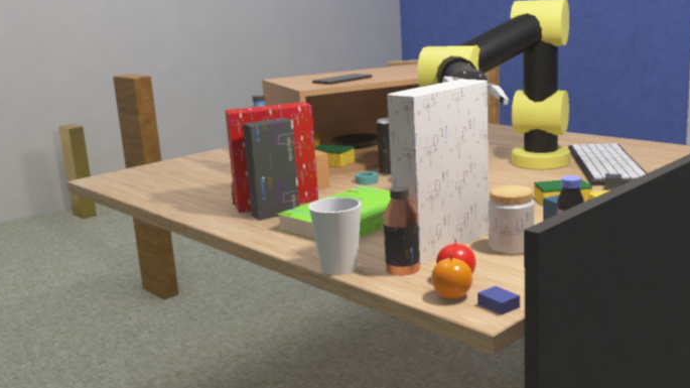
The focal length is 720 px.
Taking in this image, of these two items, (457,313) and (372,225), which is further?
(372,225)

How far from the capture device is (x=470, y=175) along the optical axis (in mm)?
1224

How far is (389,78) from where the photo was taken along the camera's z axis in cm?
184.6

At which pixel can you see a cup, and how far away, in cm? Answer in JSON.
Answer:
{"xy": [336, 234], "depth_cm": 112.1}

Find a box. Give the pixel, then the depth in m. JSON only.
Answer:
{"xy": [271, 167], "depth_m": 1.445}

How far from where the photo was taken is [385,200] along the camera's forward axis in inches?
56.06

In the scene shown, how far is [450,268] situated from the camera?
101.1 centimetres

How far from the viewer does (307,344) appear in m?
2.387

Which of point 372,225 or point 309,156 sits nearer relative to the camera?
point 372,225

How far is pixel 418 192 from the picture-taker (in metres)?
1.134

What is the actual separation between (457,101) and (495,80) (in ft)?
5.087

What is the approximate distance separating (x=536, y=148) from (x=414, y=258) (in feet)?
2.356

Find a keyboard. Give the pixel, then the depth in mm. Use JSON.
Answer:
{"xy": [604, 162], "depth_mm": 1661}

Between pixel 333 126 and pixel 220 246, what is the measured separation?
79.5 centimetres

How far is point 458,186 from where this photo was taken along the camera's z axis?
1205mm

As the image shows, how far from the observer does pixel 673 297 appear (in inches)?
43.95

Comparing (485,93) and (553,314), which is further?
(485,93)

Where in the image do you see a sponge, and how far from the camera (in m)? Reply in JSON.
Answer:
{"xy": [337, 154], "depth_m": 1.789}

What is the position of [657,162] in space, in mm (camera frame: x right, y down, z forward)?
(750, -75, 1697)

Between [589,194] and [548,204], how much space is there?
0.177 metres

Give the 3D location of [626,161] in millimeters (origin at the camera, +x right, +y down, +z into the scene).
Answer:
(660, -75, 1662)
